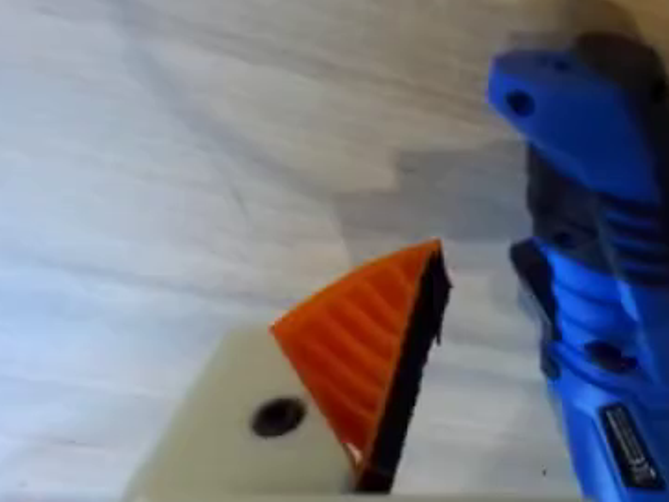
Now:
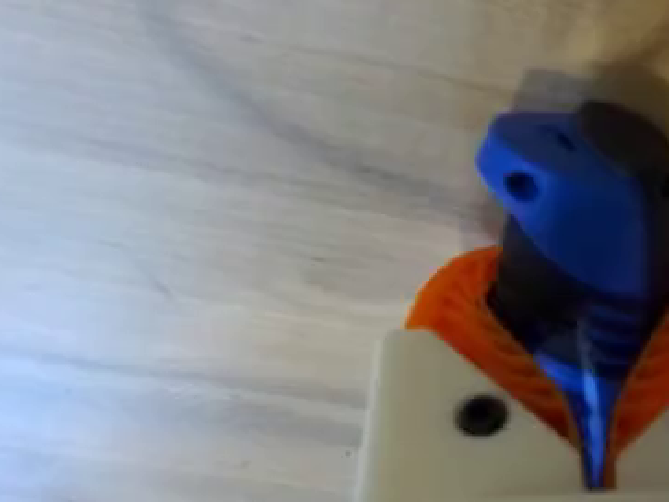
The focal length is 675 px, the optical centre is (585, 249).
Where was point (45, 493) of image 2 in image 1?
[46, 432]
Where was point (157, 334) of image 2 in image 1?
[215, 248]
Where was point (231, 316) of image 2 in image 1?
[300, 229]
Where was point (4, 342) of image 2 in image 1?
[40, 252]
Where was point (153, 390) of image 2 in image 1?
[197, 311]
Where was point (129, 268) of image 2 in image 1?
[202, 171]
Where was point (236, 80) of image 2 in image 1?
out of view
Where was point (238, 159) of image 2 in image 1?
[345, 57]
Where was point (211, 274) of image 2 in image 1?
[288, 181]
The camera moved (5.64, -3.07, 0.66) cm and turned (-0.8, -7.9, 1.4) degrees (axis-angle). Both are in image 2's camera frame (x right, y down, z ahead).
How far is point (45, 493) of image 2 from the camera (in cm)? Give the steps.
In image 1: (46, 432)
Lens distortion: small
Corrected for the turn = (46, 432) rotated by (0.8, 7.9, -1.4) degrees = (190, 417)
Disparity in x = 190 - 45 = 145 px
Pixels from centre = 190 - 585 = -395 px
Depth = (focal length * move right - pixels from centre * move ahead) / disparity = (675 * 5.64 - (-395) * 0.66) / 145 = (3807 - (-260.7)) / 145 = 4067.7 / 145 = 28.1 cm
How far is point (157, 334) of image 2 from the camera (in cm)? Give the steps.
In image 1: (215, 248)
Lens distortion: small
Corrected for the turn = (215, 248) rotated by (0.8, 7.9, -1.4) degrees = (328, 246)
Disparity in x = 328 - 157 = 171 px
Pixels from centre = 328 - 585 = -257 px
Depth = (focal length * move right - pixels from centre * move ahead) / disparity = (675 * 5.64 - (-257) * 0.66) / 171 = (3807 - (-169.62)) / 171 = 3976.62 / 171 = 23.3 cm
